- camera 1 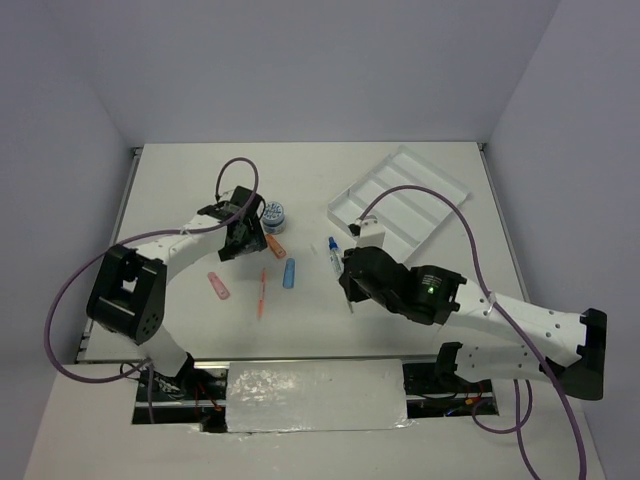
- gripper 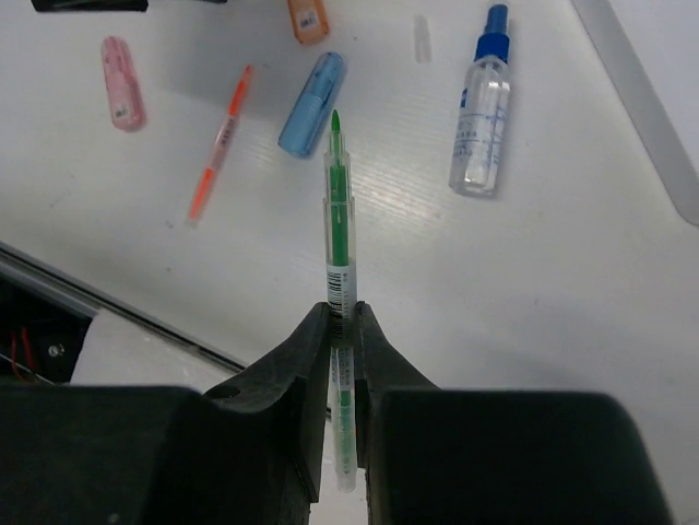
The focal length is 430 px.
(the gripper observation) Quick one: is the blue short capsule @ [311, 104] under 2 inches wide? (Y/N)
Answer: Y
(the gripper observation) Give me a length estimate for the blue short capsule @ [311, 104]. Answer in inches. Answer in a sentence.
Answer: The real-world length of the blue short capsule @ [311, 104] comes to approximately 3.4 inches.
